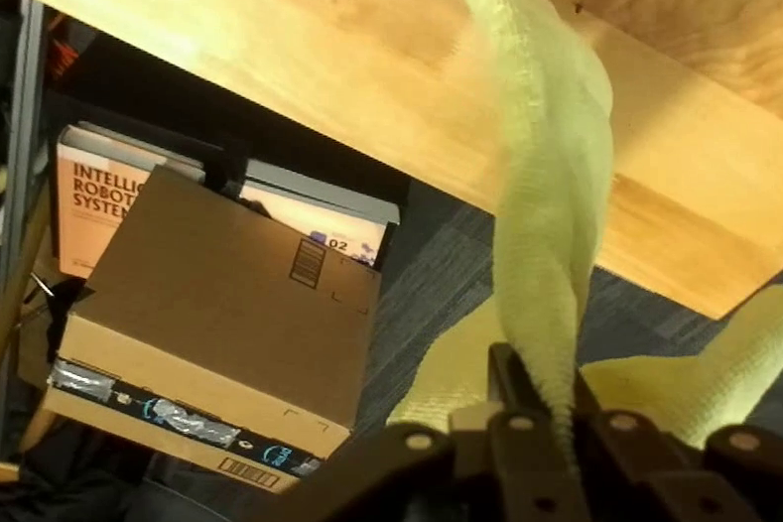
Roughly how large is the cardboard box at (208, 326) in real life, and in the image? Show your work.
Actual size: about 32.9 cm
Endpoints: (87, 283), (362, 382)
Size in pixels = sqrt((362 - 87)^2 + (382 - 283)^2) = 292 px
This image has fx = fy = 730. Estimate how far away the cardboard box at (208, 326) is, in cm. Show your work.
Depth = focal length * actual size / size in pixels = 730 * 32.9 / 292 = 82.2 cm
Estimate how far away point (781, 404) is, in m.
1.97
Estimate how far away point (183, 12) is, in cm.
42.6
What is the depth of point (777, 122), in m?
0.43
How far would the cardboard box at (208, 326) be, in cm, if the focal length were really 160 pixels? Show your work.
Depth = focal length * actual size / size in pixels = 160 * 32.9 / 292 = 18.0 cm
